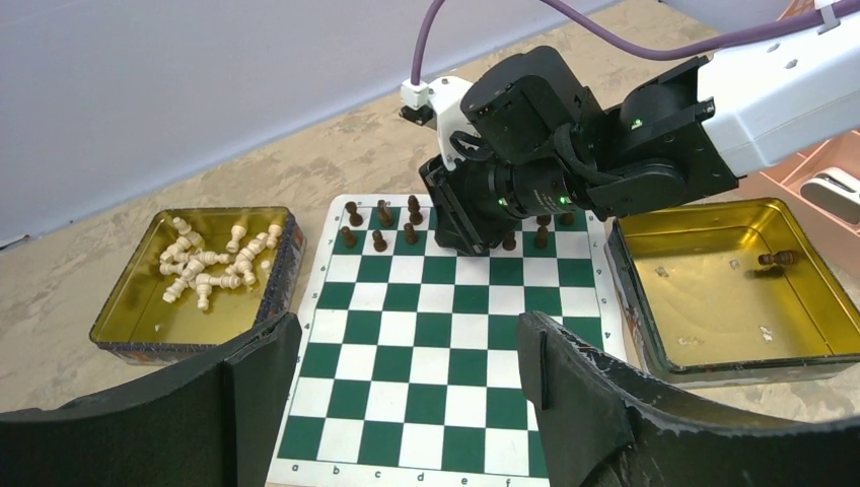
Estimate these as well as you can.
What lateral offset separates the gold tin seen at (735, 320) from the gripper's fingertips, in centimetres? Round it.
Laterally, the gold tin seen at (735, 320) lies away from the gripper tips by 30 centimetres to the right.
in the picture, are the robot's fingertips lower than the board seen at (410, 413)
No.
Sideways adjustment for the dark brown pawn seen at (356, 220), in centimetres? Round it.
Lining my fingers up with the dark brown pawn seen at (356, 220) takes a sideways move of 9 centimetres to the left.
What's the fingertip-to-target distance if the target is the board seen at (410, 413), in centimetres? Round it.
The straight-line distance between the gripper tips and the board seen at (410, 413) is 28 centimetres.
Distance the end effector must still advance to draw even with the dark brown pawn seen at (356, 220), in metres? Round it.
Counting only the direction the gripper points, the dark brown pawn seen at (356, 220) is ahead of the jaw tips by 0.30 metres.
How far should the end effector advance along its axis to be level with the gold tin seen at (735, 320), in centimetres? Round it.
In the gripper's forward direction, the gap from the tips to the gold tin seen at (735, 320) measures 15 centimetres.
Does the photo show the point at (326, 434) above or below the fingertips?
The point at (326, 434) appears below the fingertips in the photo.
